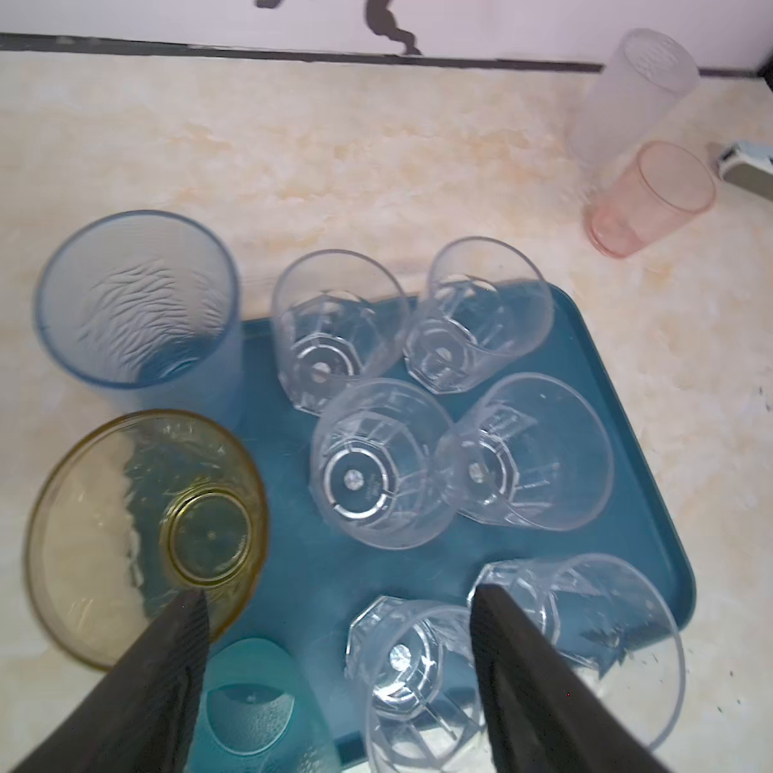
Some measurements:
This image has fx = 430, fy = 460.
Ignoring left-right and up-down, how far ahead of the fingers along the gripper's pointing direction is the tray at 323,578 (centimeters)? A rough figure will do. about 14 cm
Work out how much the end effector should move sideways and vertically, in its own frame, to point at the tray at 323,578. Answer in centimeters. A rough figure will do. 1 cm to the left, 16 cm down
